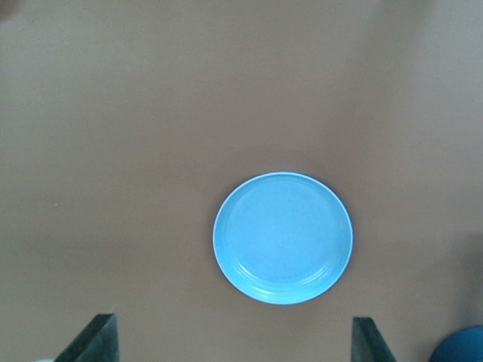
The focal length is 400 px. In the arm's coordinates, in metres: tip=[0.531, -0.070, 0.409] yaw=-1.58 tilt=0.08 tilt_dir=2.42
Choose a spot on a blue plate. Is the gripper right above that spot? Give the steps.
Blue plate: at (283, 238)
Spot straight below the gripper: (269, 173)
Offset right in the picture ≈ 0.019 m
Offset up in the picture ≈ -0.098 m
Picture right, in the arm's axes = (cos(yaw), sin(yaw)) = (cos(-1.58), sin(-1.58)) = (-0.009, -1.000)
Picture up, in the arm's axes = (-sin(yaw), cos(yaw)) = (1.000, -0.009)
Move = offset right · picture right + offset up · picture up = 0.019 · (-0.009, -1.000) + (-0.098) · (1.000, -0.009) = (-0.098, -0.018) m
Goal = tip + move = (0.531, -0.070) + (-0.098, -0.018) = (0.433, -0.088) m
Distance to move = √((-0.098)² + (-0.018)²) = 0.100 m
Lined up (within 0.02 m)? 0.100 ≥ 0.02, so no
